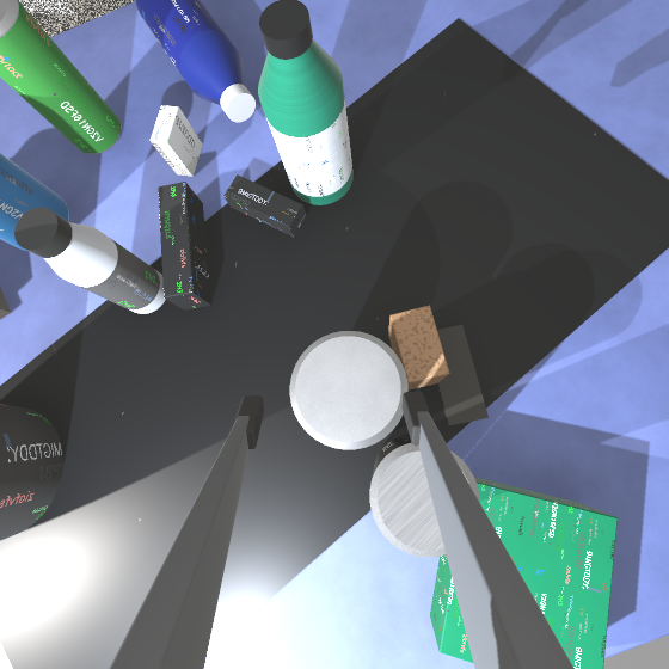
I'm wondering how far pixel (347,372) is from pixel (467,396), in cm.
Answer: 14.5 cm
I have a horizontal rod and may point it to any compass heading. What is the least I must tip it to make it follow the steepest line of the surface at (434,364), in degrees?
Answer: 0°
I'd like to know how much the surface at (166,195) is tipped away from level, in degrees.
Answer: 0°
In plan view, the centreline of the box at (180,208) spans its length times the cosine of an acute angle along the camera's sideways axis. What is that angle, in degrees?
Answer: 82°
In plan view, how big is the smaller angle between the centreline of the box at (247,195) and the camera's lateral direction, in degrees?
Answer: 29°
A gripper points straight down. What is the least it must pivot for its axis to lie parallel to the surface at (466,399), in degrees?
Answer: 90°
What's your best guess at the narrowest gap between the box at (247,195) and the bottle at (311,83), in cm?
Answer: 1.2 cm
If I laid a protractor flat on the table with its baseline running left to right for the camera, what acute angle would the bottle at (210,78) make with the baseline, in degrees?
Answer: 57°
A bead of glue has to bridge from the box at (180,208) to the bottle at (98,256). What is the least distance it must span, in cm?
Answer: 1.5 cm
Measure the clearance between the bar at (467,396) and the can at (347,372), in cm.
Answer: 3.3 cm
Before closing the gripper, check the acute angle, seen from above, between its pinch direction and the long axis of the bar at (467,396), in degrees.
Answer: 80°
